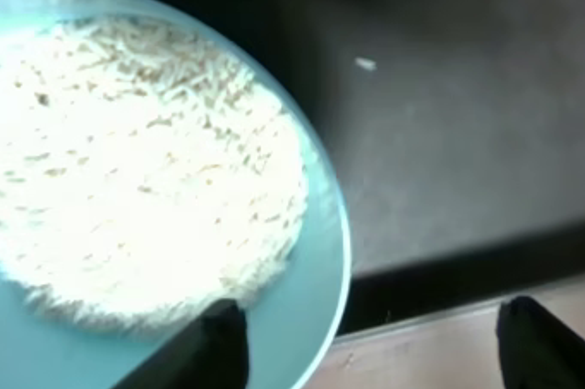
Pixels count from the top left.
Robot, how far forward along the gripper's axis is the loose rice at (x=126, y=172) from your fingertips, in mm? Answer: 64 mm
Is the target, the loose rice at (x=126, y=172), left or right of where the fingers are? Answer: left
